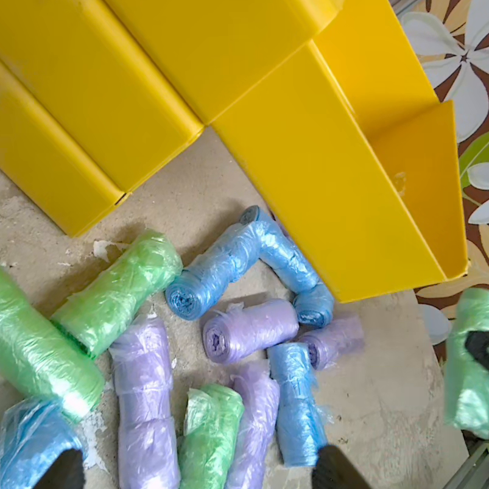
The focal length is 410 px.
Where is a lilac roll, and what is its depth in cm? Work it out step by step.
Location: (142, 368)
Edges: (120, 411), (169, 407)
Apparent span = sqrt((169 - 120)^2 + (411 - 407)^2) = 49 px
Real span: about 3.2 cm
Distance = focal length * real span / apparent span = 410 * 3.2 / 49 = 26.8 cm
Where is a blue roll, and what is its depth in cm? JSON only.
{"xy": [301, 434], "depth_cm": 35.6}
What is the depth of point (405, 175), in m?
0.278
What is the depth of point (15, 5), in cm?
19.3
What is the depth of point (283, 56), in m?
0.160
